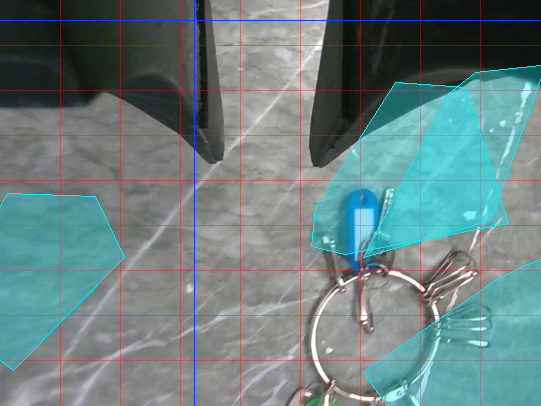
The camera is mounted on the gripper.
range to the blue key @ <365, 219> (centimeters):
22.7
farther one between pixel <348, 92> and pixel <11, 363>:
pixel <11, 363>
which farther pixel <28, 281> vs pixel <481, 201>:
pixel <481, 201>
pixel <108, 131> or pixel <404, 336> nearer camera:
pixel <108, 131>
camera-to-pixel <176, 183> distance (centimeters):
21.1
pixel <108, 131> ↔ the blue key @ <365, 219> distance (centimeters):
15.1
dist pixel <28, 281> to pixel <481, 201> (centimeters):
26.9
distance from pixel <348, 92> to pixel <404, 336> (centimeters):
19.8
